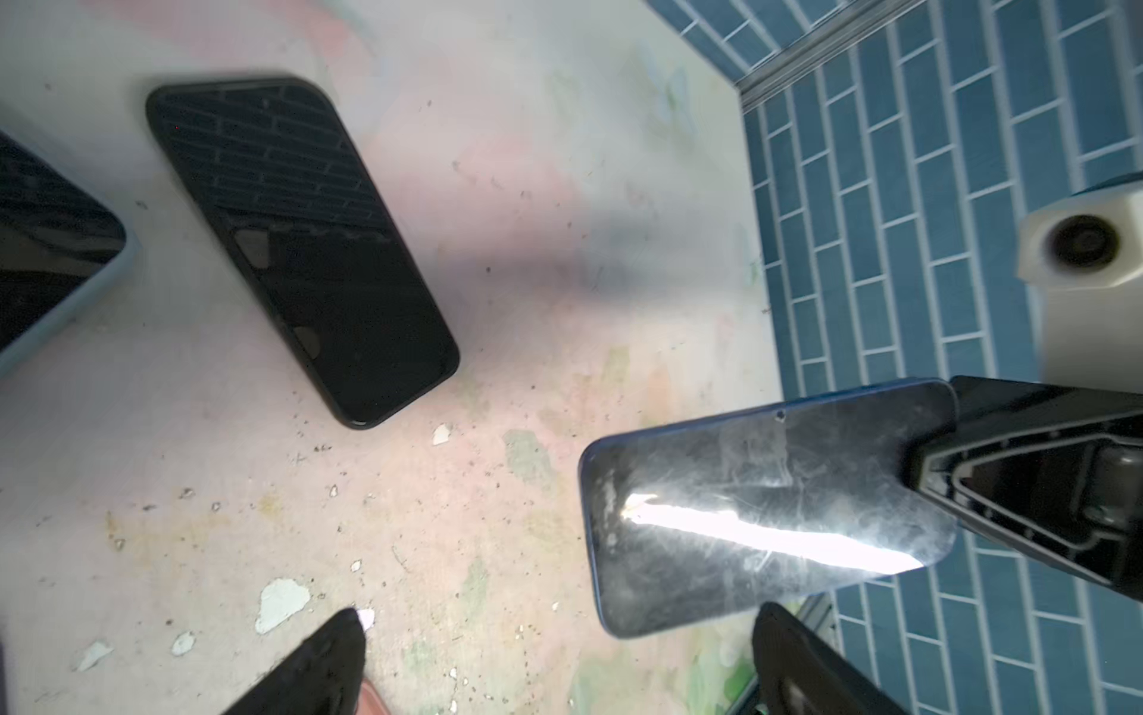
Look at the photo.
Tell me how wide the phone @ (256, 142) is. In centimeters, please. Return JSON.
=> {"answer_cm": 7.6}
